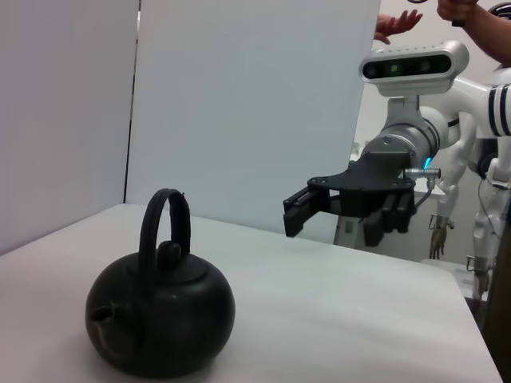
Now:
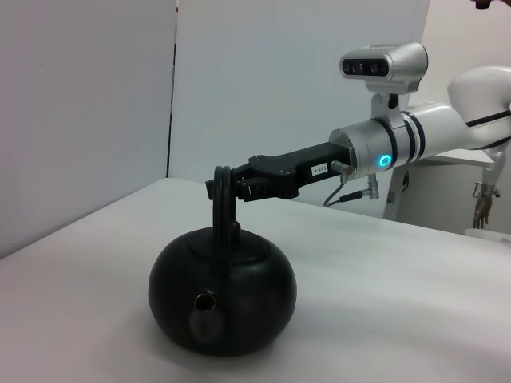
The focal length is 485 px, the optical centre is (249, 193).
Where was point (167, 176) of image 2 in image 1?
[124, 202]
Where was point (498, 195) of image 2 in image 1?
[452, 227]
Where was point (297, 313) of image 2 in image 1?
[236, 335]
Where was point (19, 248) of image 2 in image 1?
out of view
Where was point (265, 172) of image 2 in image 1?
moved
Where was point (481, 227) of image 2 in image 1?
[437, 257]
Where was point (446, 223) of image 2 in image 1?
[403, 254]
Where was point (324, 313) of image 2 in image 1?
[263, 334]
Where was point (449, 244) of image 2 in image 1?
[391, 270]
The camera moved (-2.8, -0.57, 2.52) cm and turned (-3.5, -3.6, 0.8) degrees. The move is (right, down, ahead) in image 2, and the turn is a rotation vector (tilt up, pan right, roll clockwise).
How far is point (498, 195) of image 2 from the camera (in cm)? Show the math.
Same point in image 1: (452, 227)
Lens distortion: small
With the camera's turn undone = (452, 227) rotated by (3.5, 3.6, -0.8) degrees = (489, 195)
Parallax in x = 489 - 498 = -9 px, too small to triangulate
Estimated depth: about 236.8 cm
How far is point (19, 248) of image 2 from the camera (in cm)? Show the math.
Same point in image 1: out of view, so can't triangulate
Estimated depth: about 58.1 cm
